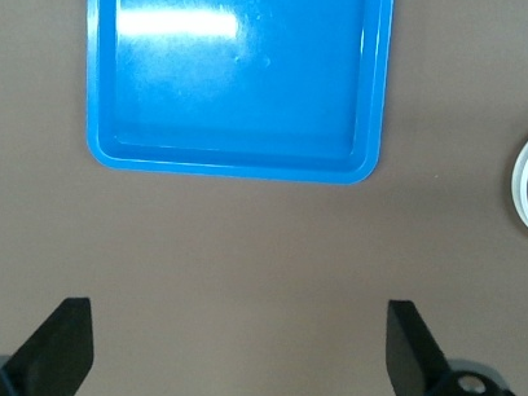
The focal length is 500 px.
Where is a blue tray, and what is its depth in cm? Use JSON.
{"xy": [238, 48], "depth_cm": 57.8}
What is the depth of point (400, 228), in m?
0.61
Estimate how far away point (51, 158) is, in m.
0.60
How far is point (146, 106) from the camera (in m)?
0.59
